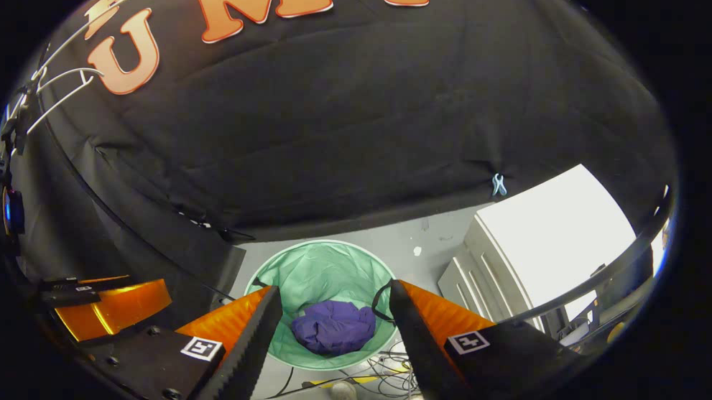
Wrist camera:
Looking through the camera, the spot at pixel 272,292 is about 134 mm away.
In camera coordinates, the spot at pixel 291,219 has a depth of 1120 mm.
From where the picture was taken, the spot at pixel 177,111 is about 510 mm away.
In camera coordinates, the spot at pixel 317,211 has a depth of 1100 mm.
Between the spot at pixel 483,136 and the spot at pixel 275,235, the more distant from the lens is the spot at pixel 275,235.
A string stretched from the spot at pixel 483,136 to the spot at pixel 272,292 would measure 1059 mm.
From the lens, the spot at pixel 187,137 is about 604 mm away.
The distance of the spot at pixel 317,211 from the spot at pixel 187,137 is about 700 mm.
